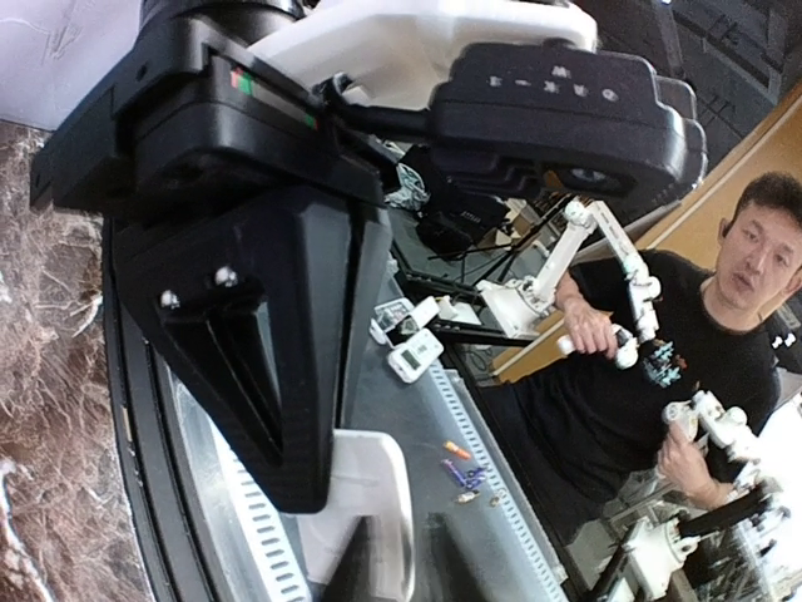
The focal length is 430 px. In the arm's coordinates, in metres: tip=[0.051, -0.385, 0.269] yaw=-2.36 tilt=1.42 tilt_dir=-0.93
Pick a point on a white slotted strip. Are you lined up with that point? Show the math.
White slotted strip: pixel (282, 577)
Going straight down, the gripper lands at: (339, 557)
Offset right in the image ≈ 0.094 m, ignoring height (the point only appears left of the landing spot because of the viewpoint)
Offset up in the image ≈ 0.065 m, ignoring height (the point only appears below the landing spot because of the viewpoint)
Image right, in the arm's axes = (cos(yaw), sin(yaw)) = (cos(-2.36), sin(-2.36)) = (-0.710, -0.704)
Image up, in the arm's axes = (-sin(yaw), cos(yaw)) = (0.704, -0.710)
Move = offset right × image right + offset up × image up = 0.094 × (-0.710, -0.704) + 0.065 × (0.704, -0.710) = (-0.021, -0.112) m
New position = tip + move = (0.051, -0.385) + (-0.021, -0.112) = (0.030, -0.497) m
Distance to move = √((-0.021)² + (-0.112)²) = 0.114 m
Lined up (within 0.02 m)? 0.114 ≥ 0.02, so no
